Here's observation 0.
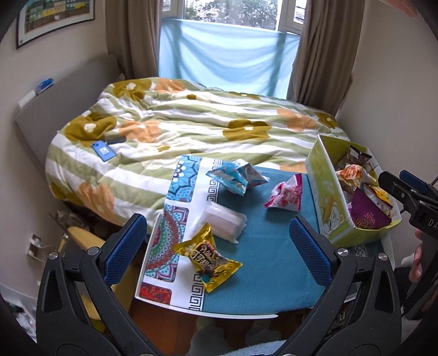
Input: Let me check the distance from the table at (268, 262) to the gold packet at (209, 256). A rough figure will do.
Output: 133 mm
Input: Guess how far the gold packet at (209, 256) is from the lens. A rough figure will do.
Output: 269 mm
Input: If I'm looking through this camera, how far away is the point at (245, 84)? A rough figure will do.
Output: 1378 mm
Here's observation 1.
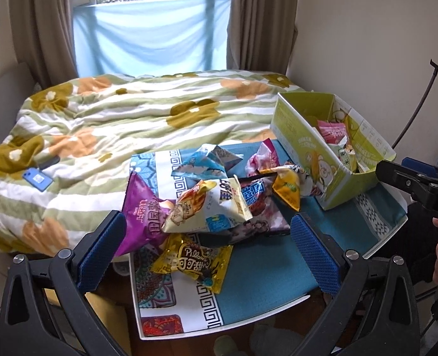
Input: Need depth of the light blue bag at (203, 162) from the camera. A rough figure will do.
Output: 355 mm
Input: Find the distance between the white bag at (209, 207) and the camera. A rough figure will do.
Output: 268 mm
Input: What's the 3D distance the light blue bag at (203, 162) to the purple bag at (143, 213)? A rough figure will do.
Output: 146 mm
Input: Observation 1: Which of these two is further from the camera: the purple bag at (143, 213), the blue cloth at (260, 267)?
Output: the blue cloth
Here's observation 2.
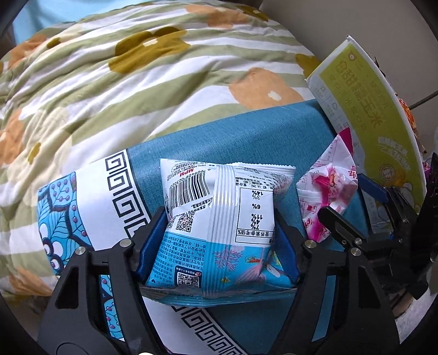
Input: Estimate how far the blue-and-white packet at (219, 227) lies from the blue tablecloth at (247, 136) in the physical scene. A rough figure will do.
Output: 118 mm
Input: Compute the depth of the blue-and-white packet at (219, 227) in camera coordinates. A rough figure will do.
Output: 80 mm
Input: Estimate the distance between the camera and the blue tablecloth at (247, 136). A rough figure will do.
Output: 176 mm
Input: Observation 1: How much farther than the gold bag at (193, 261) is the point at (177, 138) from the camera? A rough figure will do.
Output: 478 mm
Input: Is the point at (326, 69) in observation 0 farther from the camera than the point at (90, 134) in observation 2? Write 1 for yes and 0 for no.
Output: 1
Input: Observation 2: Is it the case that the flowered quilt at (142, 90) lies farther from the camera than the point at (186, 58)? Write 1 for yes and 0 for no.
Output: 0
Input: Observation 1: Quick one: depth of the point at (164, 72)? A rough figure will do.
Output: 1296 mm
